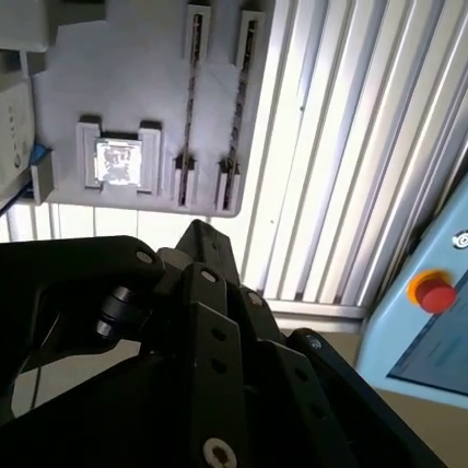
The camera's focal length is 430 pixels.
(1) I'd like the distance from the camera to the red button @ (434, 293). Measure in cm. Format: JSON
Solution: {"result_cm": 35.1}
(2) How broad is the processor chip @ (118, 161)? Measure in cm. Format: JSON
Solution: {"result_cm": 3.6}
